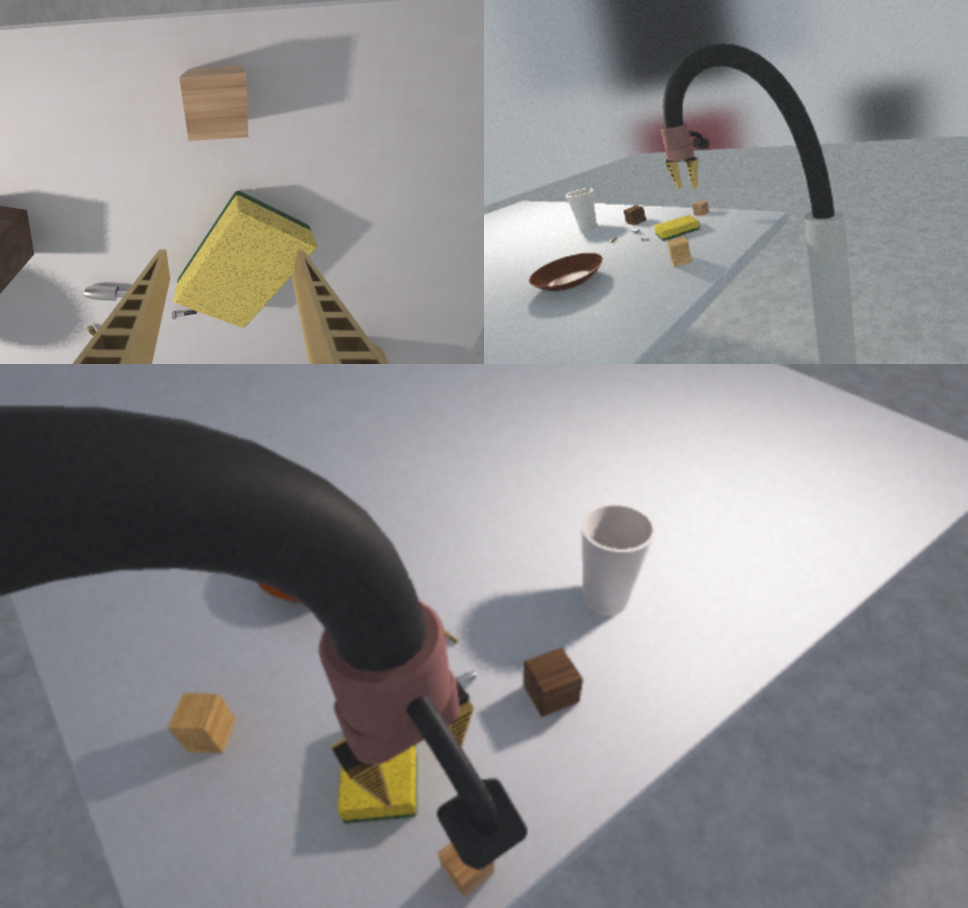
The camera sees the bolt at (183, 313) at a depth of 25.3 cm.
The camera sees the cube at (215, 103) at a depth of 14.4 cm.
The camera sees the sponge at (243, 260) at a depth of 20.1 cm.
